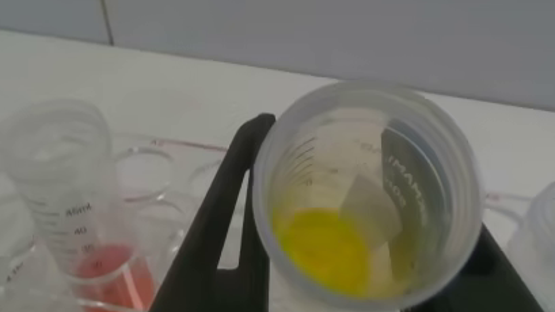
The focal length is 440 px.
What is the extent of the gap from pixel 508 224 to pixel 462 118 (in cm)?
10.3

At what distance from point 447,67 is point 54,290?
1.009 ft

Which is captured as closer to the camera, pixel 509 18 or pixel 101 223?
pixel 101 223

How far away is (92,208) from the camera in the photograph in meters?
0.132

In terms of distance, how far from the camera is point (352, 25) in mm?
337

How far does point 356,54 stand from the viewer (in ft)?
1.159

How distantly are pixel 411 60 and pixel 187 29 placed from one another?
0.605 ft

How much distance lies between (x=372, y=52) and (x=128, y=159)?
0.663 ft

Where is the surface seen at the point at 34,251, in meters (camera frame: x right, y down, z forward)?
(-0.135, 0.053, 0.248)

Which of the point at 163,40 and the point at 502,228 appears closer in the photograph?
the point at 502,228

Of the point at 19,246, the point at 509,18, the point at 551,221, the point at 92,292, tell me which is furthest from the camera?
the point at 509,18

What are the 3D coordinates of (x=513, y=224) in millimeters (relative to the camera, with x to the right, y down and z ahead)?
(146, 42, 266)

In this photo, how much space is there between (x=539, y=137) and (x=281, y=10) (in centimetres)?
22.0

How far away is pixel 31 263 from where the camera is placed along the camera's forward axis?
24.1 centimetres

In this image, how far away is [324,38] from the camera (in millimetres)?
348

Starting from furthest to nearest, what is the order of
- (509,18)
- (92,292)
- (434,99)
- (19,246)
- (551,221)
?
(434,99)
(509,18)
(19,246)
(92,292)
(551,221)

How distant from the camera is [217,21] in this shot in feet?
1.170

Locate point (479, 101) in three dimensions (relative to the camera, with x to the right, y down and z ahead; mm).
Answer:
(168, -46, 358)

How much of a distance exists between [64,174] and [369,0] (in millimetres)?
263

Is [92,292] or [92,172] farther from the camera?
[92,292]

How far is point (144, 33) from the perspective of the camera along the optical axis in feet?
1.239

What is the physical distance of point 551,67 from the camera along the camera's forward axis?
0.328 meters

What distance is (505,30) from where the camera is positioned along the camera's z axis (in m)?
0.316
